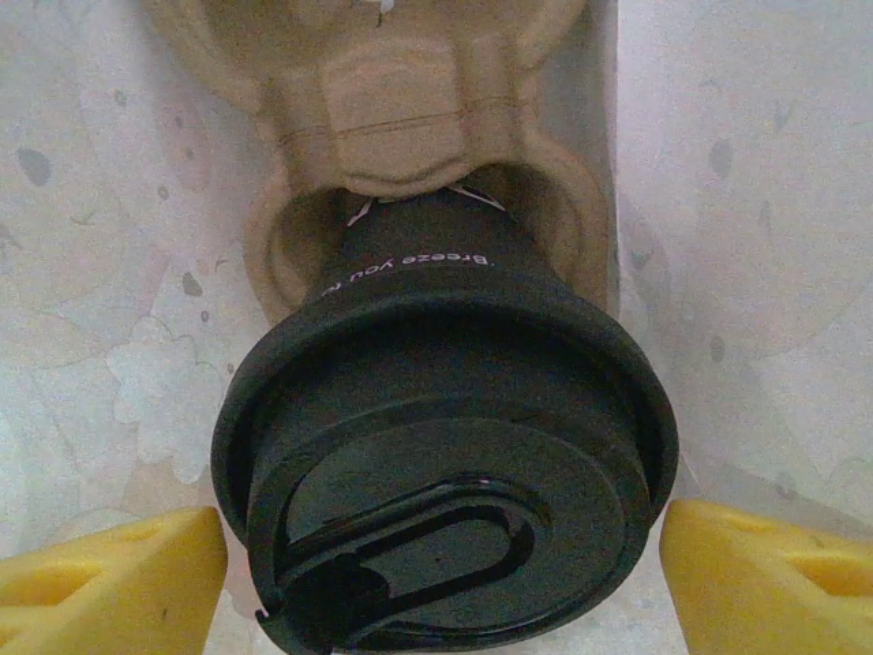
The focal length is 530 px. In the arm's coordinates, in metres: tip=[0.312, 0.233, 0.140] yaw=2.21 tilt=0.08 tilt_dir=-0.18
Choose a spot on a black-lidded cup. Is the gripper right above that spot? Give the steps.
Black-lidded cup: at (450, 464)
Where the gripper would land: (444, 529)
Error right in the image ≈ 0.002 m
Error up in the image ≈ 0.023 m
Image right, in the arm's axes = (cos(yaw), sin(yaw)) = (cos(2.21), sin(2.21)) = (-0.597, 0.803)
Image up, in the arm's axes = (-sin(yaw), cos(yaw)) = (-0.803, -0.597)
Move = error right × image right + error up × image up = 0.002 × (-0.597, 0.803) + 0.023 × (-0.803, -0.597) = (-0.020, -0.012) m
Goal = tip + move = (0.312, 0.233) + (-0.020, -0.012) = (0.292, 0.221) m
Distance to move = √((-0.020)² + (-0.012)²) = 0.023 m
Lined up (within 0.02 m)? 0.023 ≥ 0.02, so no
